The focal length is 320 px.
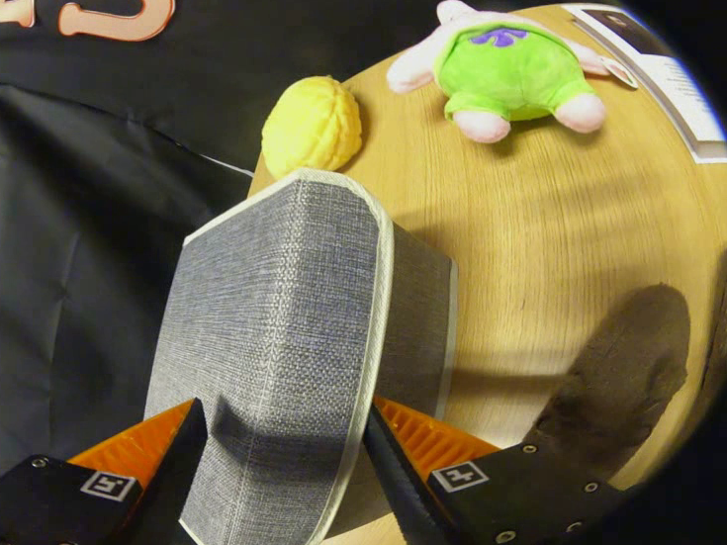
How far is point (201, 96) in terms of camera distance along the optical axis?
65.0cm

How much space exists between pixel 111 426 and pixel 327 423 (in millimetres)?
957

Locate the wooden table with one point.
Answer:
(557, 227)

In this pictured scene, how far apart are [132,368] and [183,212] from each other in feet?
1.847

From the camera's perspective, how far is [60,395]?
1.740ft

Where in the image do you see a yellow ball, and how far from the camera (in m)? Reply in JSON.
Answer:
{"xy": [313, 126], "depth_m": 0.366}

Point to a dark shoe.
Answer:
(616, 375)

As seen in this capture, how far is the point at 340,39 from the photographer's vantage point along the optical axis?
47.3cm

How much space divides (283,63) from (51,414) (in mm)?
1214

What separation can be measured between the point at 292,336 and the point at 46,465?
109mm

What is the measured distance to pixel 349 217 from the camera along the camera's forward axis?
0.474 feet

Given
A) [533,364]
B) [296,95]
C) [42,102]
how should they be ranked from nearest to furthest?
[533,364], [296,95], [42,102]

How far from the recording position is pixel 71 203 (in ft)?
1.929

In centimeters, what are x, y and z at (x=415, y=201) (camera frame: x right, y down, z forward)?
(6.1, -8.8, 34.9)

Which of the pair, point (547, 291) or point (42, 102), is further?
point (42, 102)

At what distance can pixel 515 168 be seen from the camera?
27.5 cm

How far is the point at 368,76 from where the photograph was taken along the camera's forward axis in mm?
480

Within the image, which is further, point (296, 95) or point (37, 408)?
point (37, 408)

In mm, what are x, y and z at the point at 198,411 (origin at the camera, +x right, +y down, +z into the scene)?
(-72, 76, 124)

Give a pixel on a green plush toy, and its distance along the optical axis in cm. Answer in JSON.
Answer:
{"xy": [504, 73], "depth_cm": 19.5}

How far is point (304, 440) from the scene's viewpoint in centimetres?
11.6
